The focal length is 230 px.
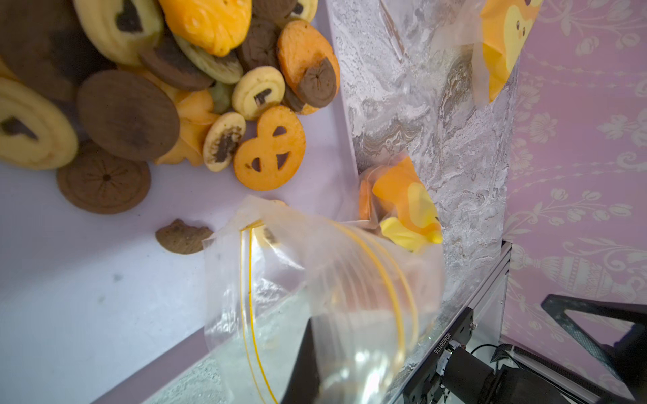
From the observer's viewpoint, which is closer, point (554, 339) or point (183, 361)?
point (183, 361)

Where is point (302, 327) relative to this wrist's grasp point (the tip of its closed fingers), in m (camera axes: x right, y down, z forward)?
(-0.015, 0.045, 0.084)

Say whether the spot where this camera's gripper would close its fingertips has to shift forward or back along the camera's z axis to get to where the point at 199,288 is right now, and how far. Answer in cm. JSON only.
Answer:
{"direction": "forward", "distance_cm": 3.7}

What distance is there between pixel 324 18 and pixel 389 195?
0.113 meters

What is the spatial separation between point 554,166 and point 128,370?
640 millimetres

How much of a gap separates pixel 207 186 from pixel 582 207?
619mm

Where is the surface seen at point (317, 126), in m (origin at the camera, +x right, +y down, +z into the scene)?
(-0.002, -0.048, 0.159)

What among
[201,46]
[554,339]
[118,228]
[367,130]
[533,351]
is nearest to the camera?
[201,46]

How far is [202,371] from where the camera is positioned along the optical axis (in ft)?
0.477

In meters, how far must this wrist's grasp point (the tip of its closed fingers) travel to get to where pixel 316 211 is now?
0.087

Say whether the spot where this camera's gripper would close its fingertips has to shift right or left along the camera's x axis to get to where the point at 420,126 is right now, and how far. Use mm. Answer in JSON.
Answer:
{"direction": "right", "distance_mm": 104}

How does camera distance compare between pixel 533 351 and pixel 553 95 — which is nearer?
pixel 553 95

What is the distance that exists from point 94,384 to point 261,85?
16.0 centimetres

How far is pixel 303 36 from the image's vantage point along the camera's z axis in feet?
0.408

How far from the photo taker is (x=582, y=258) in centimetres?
44.1

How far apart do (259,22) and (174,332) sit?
0.162m

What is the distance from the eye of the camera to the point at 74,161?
9.0 cm

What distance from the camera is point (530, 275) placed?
1.715ft

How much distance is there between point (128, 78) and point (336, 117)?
0.117m

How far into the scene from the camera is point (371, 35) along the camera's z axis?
17.8 centimetres

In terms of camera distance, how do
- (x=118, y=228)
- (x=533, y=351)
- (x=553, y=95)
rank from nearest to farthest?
(x=118, y=228), (x=553, y=95), (x=533, y=351)

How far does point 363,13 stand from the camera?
170 mm

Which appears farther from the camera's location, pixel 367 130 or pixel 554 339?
pixel 554 339

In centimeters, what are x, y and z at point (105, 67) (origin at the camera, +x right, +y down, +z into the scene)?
(-7.7, -4.4, 8.1)

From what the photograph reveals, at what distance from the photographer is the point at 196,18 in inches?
3.04

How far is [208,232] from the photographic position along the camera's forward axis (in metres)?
0.126

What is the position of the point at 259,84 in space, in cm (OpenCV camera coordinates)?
(-3.0, -5.2, 11.1)
